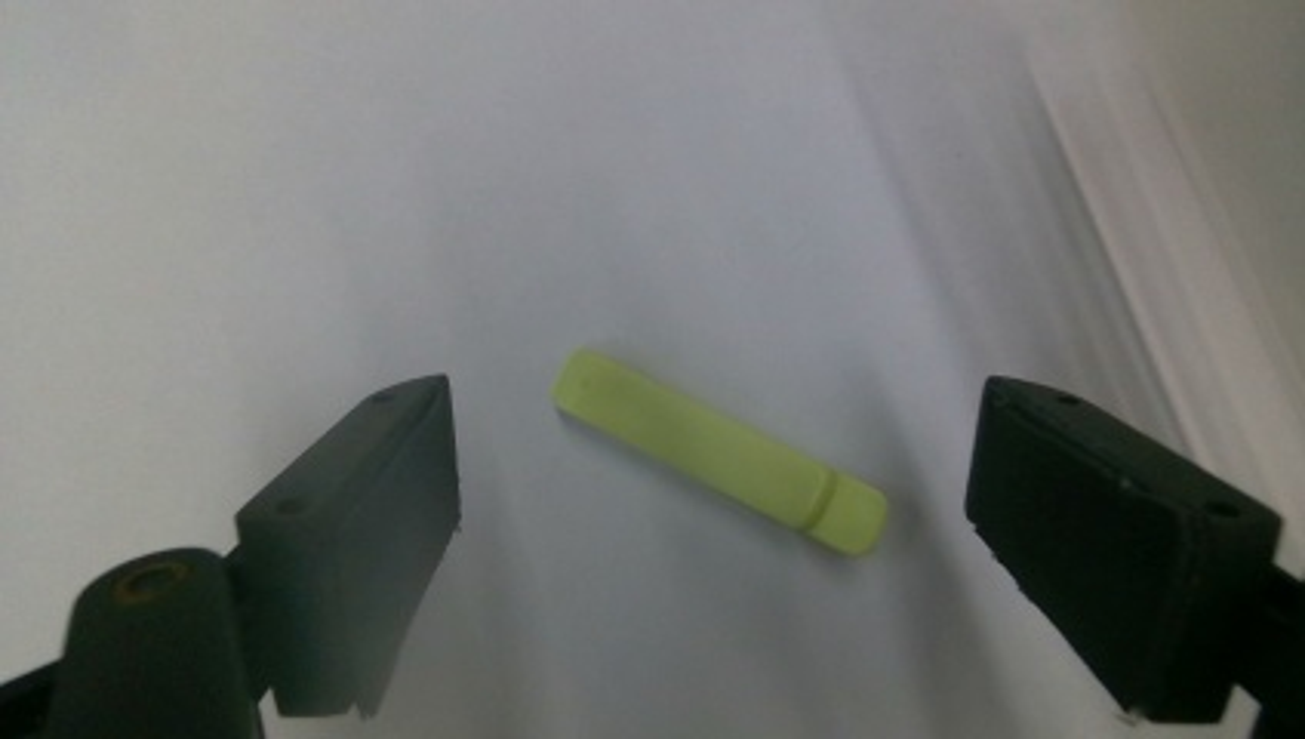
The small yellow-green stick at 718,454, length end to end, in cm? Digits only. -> 6.8
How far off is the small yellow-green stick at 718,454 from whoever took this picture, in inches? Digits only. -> 5.0
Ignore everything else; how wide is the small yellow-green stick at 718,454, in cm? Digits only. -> 1.4
